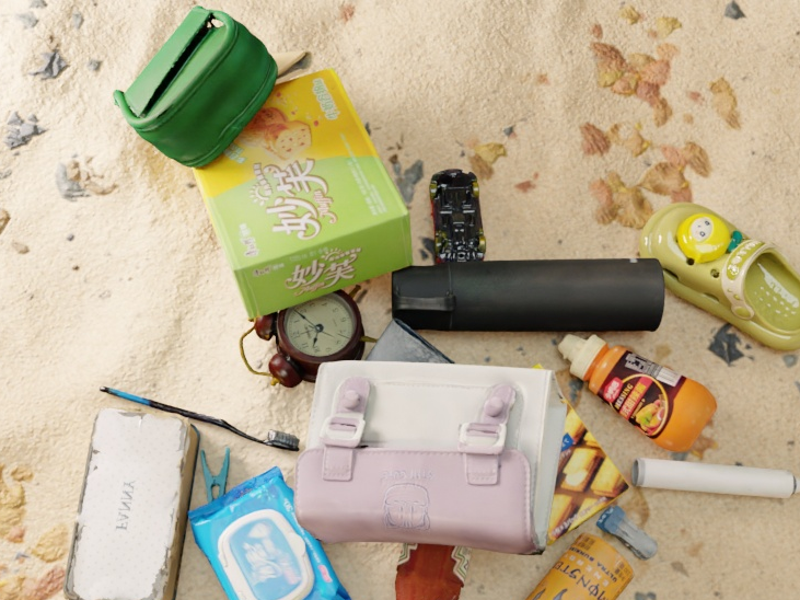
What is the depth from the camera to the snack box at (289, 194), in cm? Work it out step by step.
Opposite edges: (279, 82), (360, 283)
Physical span across the view: about 19.5 cm
Span in the image = sqrt((360 - 279)^2 + (283 - 82)^2) = 217 px
Focal length: about 1000 px
Depth = focal length * physical span / span in the image = 1000 * 19.5 / 217 = 89.9 cm
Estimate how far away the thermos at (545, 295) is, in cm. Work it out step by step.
Opposite edges: (392, 295), (665, 295)
Physical span across the view: about 24.7 cm
Span in the image = 665 - 392 = 273 px
Depth = focal length * physical span / span in the image = 1000 * 24.7 / 273 = 90.5 cm
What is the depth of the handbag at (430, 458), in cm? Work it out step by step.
Opposite edges: (298, 458), (559, 458)
Physical span across the view: about 21.0 cm
Span in the image = 559 - 298 = 261 px
Depth = focal length * physical span / span in the image = 1000 * 21.0 / 261 = 80.5 cm
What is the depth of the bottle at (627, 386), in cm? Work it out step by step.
Opposite edges: (564, 335), (702, 431)
Physical span across the view: about 15.1 cm
Span in the image = sqrt((702 - 564)^2 + (431 - 335)^2) = 168 px
Depth = focal length * physical span / span in the image = 1000 * 15.1 / 168 = 89.9 cm
